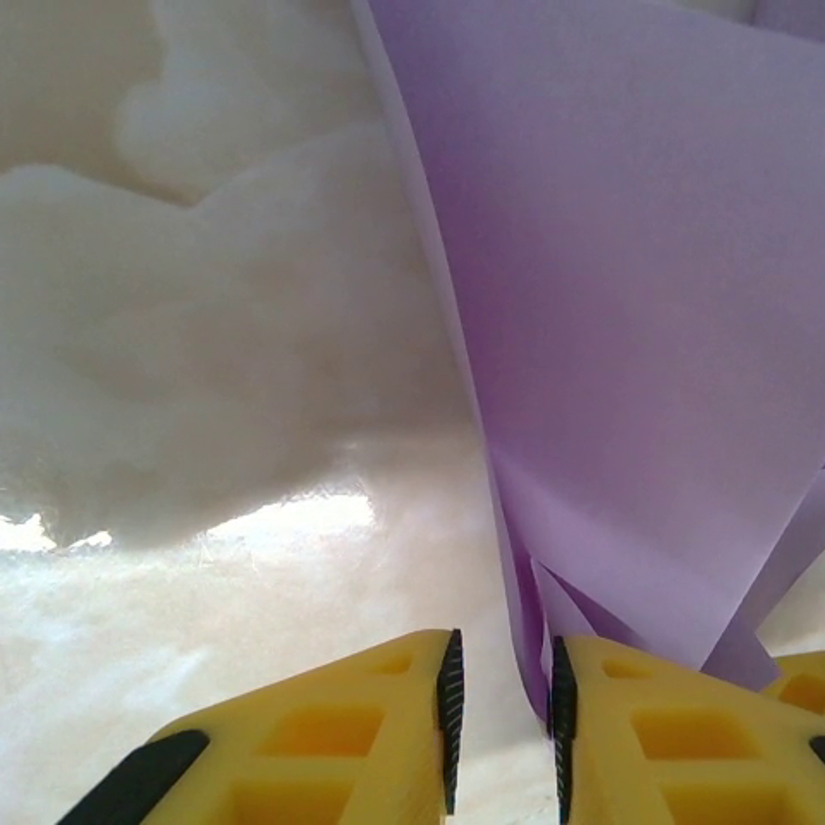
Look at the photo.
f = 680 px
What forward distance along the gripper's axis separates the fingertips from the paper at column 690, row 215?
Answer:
Along where the gripper points, the separation between its tips and the paper at column 690, row 215 is 5.6 centimeters.
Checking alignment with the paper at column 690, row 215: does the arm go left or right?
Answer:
To reach the paper at column 690, row 215, the hand has to go right.
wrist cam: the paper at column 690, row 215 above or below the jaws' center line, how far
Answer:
In the tool frame, the up-or-down offset from the tool line to the paper at column 690, row 215 is 5.1 centimeters up.
